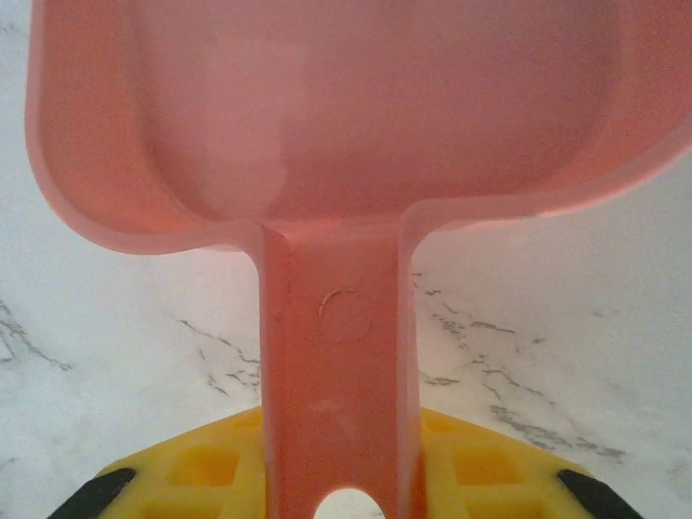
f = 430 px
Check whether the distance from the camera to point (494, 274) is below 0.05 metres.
No

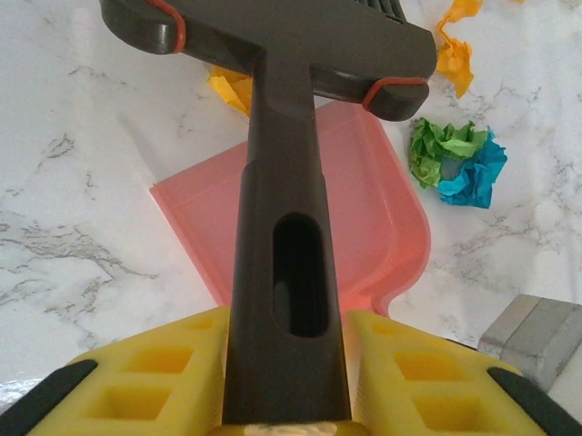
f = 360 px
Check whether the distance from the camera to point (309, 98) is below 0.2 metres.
Yes

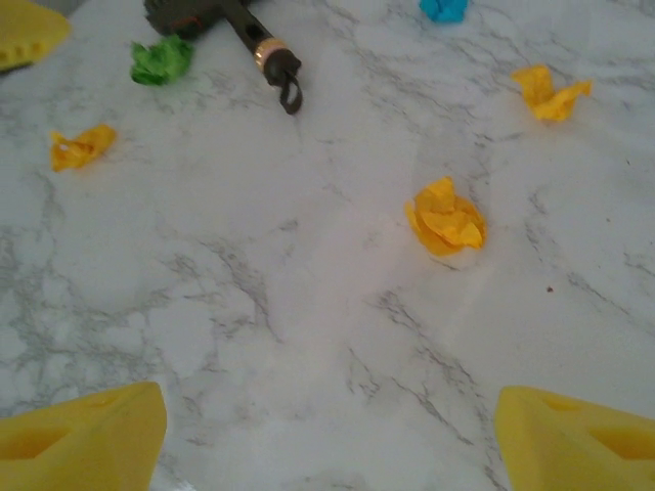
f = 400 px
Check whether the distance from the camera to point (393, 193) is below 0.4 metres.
Yes

